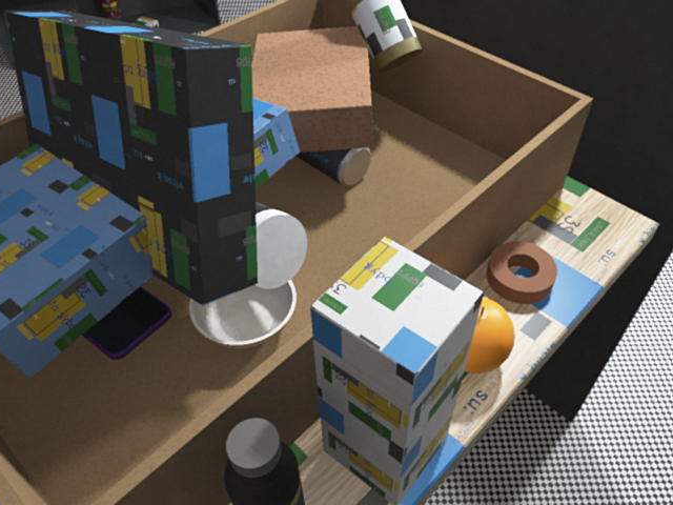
<question>Is the box near x=391, y=364 located more distant from the camera compared to the bowl near x=245, y=316? (Y/N)</question>
<answer>N.</answer>
<question>How much further from the lens than the surface at x=54, y=257 is the surface at x=8, y=96?</question>
<answer>1.635 m.</answer>
<question>Can you tell me whether the surface at x=34, y=78 or the bottle near x=261, y=466 is closer to the camera?</question>
<answer>The bottle near x=261, y=466.</answer>
<question>Who's farther from the camera here, the surface at x=393, y=425 or the surface at x=263, y=316?</question>
<answer>The surface at x=263, y=316.</answer>
<question>Any idea how far the surface at x=265, y=225 is from the box near x=391, y=364?</question>
<answer>0.215 m.</answer>
<question>What's the camera's distance to the surface at x=53, y=481?</question>
<answer>0.468 m.</answer>
<question>If I drew a straight line from the bowl near x=245, y=316 to the bottle near x=261, y=466, how long would it be?</question>
<answer>0.243 m.</answer>
